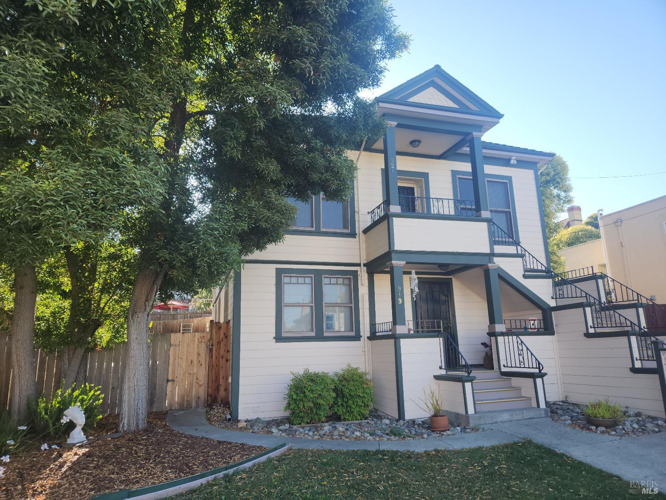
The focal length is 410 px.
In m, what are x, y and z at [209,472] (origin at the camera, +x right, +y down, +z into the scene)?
(-1.41, 2.54, 4.66)

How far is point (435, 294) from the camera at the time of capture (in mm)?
10703

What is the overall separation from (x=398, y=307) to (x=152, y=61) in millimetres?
6160

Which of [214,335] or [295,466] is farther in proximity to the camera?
[214,335]

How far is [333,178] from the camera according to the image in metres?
7.30

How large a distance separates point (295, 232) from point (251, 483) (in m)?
5.93

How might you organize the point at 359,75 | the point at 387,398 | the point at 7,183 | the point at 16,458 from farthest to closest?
1. the point at 387,398
2. the point at 359,75
3. the point at 16,458
4. the point at 7,183

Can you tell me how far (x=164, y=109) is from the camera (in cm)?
551

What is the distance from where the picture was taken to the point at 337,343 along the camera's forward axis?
9.38 metres

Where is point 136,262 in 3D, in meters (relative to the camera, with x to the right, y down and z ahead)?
(-3.17, 0.21, 6.59)

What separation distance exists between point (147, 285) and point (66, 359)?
108 inches

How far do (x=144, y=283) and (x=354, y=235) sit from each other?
16.4 ft

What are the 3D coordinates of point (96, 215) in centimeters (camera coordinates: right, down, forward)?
(-260, -38, 449)

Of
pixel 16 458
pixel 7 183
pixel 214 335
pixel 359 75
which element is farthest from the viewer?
pixel 214 335

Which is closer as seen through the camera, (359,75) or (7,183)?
(7,183)

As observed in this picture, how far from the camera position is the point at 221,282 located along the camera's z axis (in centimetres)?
648

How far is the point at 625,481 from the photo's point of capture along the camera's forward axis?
183 inches

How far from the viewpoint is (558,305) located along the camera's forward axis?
9727mm

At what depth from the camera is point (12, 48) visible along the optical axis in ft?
13.1

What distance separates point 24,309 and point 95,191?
3.24 metres

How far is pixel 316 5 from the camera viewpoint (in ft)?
20.7

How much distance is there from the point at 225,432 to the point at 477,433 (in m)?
4.33

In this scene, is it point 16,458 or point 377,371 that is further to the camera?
point 377,371
